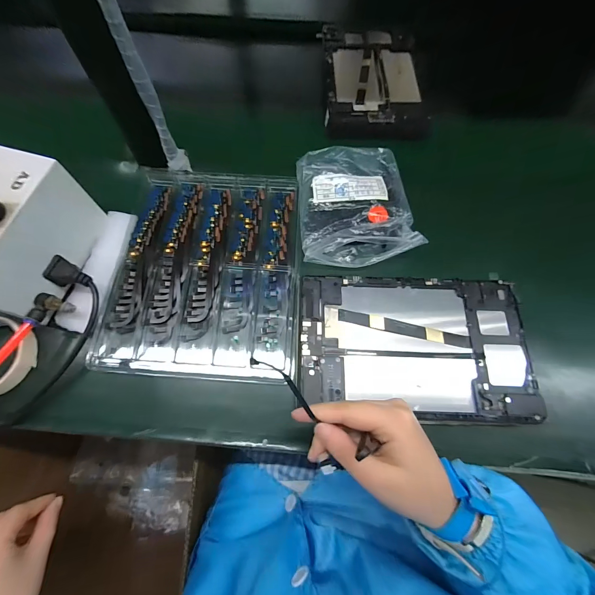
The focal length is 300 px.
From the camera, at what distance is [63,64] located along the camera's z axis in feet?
3.315

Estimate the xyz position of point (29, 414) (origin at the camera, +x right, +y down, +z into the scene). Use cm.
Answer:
(-28.0, 12.1, 29.3)

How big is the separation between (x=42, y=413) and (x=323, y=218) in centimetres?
38.5

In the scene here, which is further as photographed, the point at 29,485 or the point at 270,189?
the point at 29,485

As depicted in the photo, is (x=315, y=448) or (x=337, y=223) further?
(x=337, y=223)

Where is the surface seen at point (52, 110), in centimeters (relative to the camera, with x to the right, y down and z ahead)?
(-92.5, -70.2, 107.8)

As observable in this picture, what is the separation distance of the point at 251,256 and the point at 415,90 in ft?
1.223

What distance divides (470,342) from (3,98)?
1531mm

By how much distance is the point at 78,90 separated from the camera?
1.087 metres

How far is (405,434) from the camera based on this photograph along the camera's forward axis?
19.8 cm

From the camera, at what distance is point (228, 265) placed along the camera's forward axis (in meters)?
0.360

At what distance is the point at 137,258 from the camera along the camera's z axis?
1.154ft

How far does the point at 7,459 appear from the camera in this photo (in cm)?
53.3

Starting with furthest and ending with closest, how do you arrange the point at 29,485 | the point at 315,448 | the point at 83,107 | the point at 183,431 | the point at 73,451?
1. the point at 83,107
2. the point at 73,451
3. the point at 29,485
4. the point at 183,431
5. the point at 315,448

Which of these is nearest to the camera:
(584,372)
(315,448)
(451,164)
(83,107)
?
(315,448)

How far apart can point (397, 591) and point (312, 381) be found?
0.595ft

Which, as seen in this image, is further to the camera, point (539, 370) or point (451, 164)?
point (451, 164)

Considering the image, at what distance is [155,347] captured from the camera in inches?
12.64

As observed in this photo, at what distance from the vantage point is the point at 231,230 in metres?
0.380

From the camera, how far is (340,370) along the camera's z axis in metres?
0.303

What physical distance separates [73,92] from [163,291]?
49.76 inches

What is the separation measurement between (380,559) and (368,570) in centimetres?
1.5

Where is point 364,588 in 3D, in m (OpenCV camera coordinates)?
(0.057, 0.251, 0.256)
